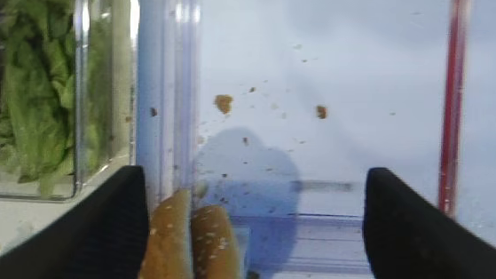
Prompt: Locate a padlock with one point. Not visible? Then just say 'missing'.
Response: missing

